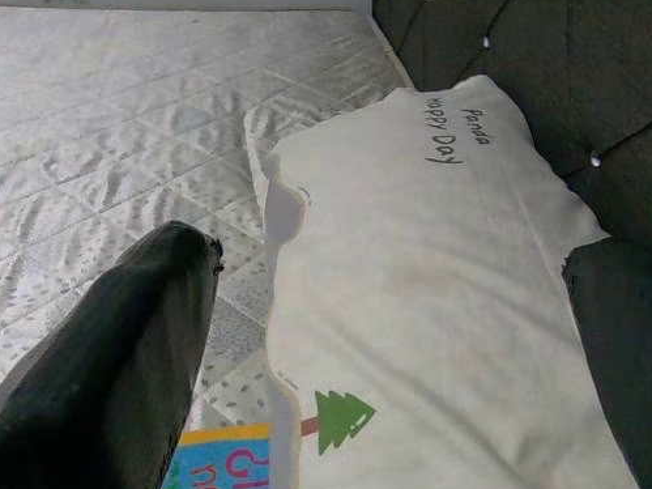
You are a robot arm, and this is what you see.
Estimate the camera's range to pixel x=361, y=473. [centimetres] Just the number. 30.8
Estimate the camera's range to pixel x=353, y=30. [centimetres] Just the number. 119.2
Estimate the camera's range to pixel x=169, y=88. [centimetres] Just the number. 95.8
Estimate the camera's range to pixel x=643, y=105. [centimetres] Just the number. 41.7
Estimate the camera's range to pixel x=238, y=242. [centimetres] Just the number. 65.1
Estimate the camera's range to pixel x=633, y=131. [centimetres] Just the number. 43.1
